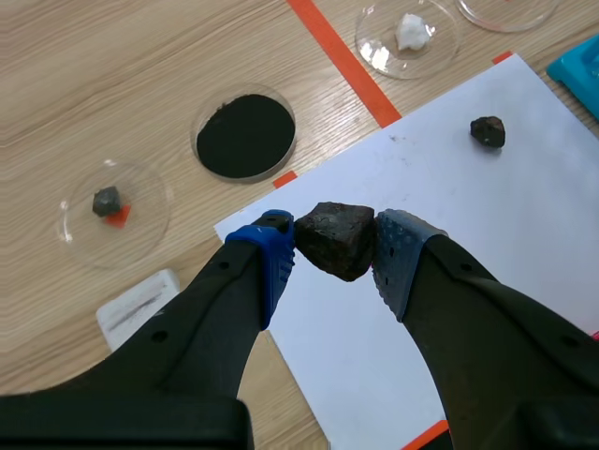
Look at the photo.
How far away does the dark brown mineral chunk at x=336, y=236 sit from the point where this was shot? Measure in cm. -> Depth: 13.3 cm.
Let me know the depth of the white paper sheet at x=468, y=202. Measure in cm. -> Approximately 28.4 cm.
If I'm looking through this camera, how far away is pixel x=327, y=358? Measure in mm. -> Approximately 258 mm.
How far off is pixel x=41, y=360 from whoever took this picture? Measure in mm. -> That's 272 mm.
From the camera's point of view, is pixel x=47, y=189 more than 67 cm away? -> No.
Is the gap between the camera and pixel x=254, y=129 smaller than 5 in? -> No.
